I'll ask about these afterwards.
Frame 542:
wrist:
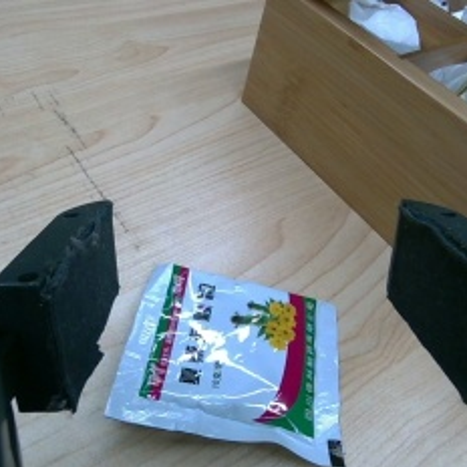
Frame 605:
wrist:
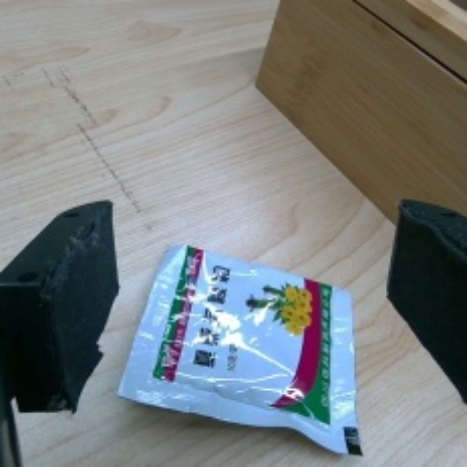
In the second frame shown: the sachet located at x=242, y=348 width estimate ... 0.082 m
